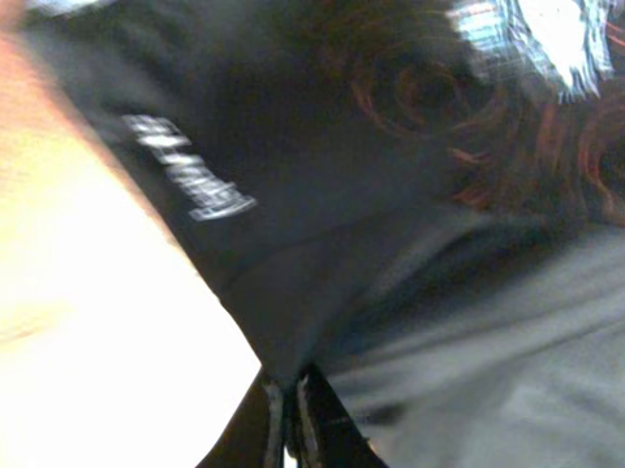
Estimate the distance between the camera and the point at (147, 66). 5.7in.
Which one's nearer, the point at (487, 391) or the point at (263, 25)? The point at (263, 25).
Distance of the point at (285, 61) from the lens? 6.1in.
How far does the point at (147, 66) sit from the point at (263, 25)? 1.7in.
